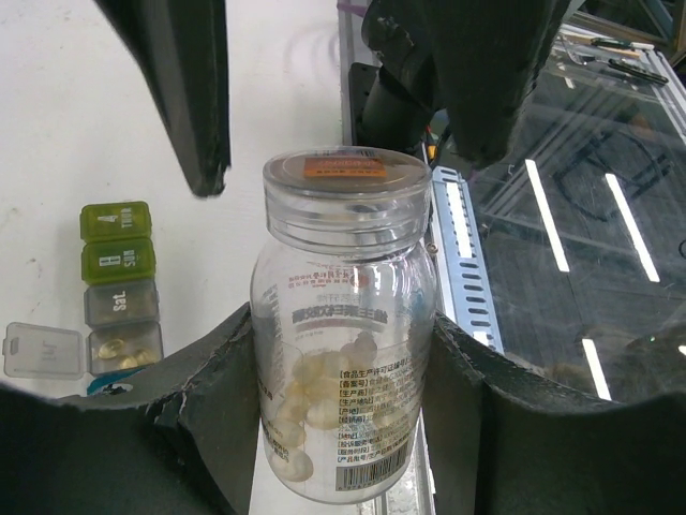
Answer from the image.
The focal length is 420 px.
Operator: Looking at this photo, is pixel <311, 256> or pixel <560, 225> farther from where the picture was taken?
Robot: pixel <560, 225>
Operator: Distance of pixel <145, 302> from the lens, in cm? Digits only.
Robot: 25.3
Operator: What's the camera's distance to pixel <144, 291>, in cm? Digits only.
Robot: 25.6
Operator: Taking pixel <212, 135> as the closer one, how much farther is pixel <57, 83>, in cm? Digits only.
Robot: 27.3
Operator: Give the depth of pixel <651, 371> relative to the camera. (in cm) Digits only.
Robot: 36.4
